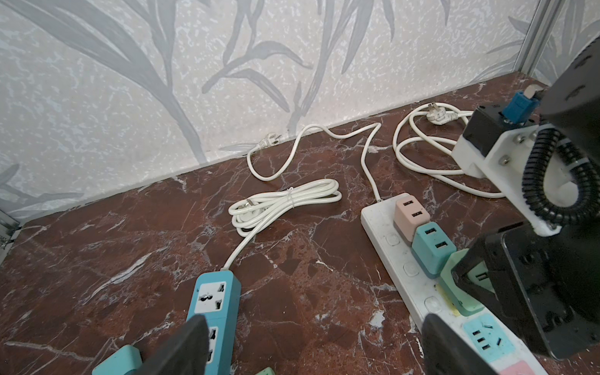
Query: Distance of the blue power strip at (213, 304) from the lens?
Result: 31.9 cm
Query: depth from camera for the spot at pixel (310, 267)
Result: 36.0 cm
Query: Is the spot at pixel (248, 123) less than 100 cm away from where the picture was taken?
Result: yes
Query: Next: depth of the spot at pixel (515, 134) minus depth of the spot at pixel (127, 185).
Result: -41.3 cm
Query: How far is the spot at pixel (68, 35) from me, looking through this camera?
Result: 39.9 cm
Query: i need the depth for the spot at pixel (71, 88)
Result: 44.2 cm
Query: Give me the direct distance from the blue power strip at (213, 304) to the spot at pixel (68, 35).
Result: 42.4 cm
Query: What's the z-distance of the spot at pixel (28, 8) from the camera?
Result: 37.1 cm
